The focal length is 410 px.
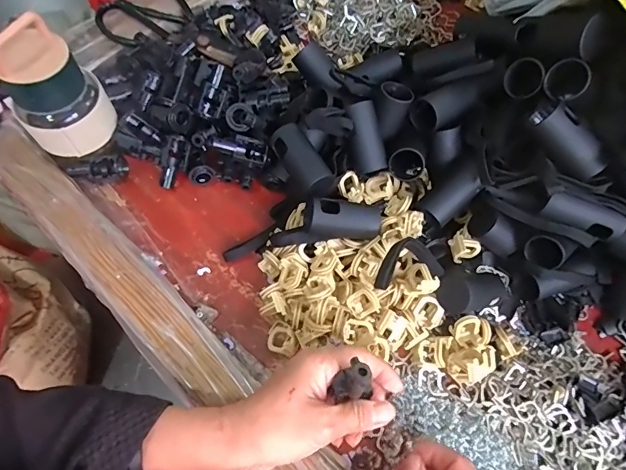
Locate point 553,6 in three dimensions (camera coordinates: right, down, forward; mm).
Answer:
(198, -188, 335)

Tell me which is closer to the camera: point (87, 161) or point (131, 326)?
point (131, 326)

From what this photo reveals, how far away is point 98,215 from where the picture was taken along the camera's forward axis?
377 millimetres

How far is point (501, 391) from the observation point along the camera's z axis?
1.105 ft

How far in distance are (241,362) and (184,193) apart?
0.179 m

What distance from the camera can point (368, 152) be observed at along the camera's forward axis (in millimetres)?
370

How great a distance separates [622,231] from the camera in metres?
0.314

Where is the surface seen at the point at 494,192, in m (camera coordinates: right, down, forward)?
(0.161, -0.038, 0.363)

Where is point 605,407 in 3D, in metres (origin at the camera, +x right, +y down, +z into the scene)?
(0.234, 0.138, 0.327)

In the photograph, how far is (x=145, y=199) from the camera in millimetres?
409

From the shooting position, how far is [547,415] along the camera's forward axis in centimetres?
32.9

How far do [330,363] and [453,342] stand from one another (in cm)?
13.1

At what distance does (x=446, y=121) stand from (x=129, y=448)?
0.337 m

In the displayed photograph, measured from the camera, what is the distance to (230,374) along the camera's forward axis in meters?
0.325

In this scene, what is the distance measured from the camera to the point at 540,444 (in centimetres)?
32.0

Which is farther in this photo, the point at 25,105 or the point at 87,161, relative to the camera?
the point at 87,161

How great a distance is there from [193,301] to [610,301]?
37.3 cm

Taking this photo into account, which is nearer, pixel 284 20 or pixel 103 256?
pixel 103 256

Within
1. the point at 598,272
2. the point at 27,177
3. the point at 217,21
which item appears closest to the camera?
the point at 598,272

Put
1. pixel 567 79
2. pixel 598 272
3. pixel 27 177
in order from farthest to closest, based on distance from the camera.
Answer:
pixel 27 177
pixel 598 272
pixel 567 79

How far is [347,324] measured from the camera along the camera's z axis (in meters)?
0.330

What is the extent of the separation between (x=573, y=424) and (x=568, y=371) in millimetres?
41

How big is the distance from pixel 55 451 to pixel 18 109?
0.294 meters
